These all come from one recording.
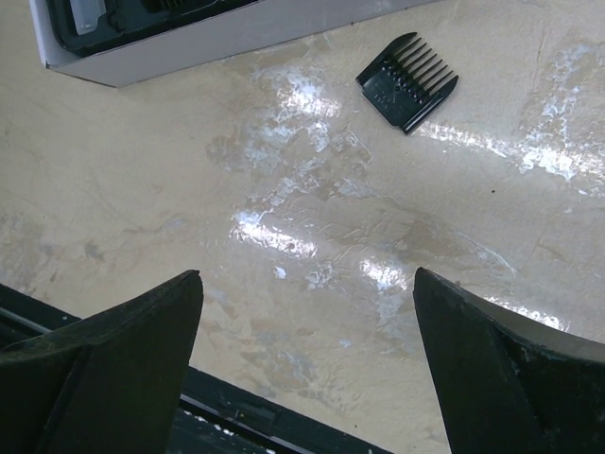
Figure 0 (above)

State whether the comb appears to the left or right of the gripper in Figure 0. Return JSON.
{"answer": "right"}
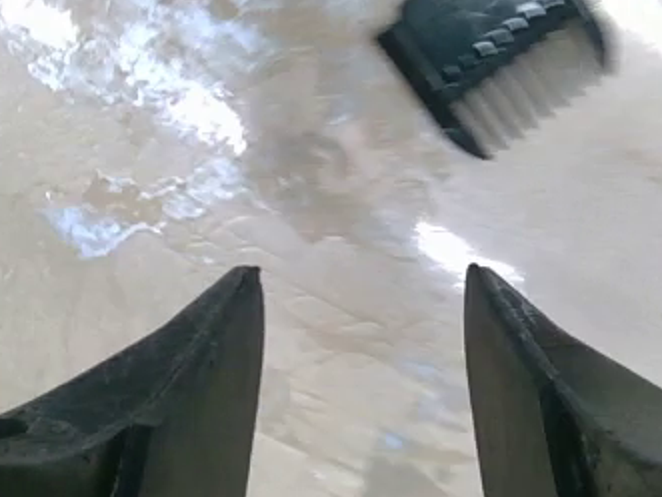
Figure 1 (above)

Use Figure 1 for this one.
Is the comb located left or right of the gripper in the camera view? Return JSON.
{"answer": "right"}
